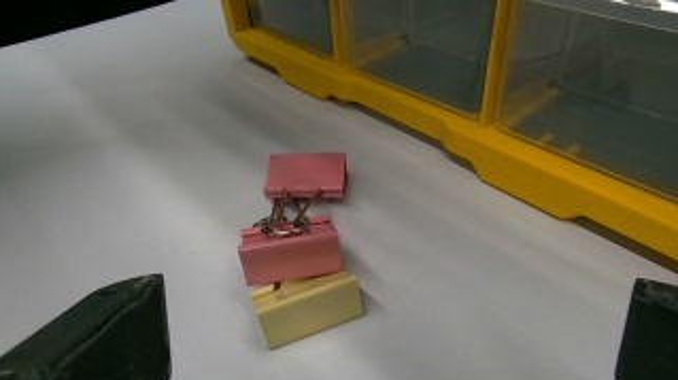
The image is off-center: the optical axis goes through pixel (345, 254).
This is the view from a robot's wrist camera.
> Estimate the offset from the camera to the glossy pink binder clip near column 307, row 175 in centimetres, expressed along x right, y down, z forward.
-2.0, -4.2, 24.2
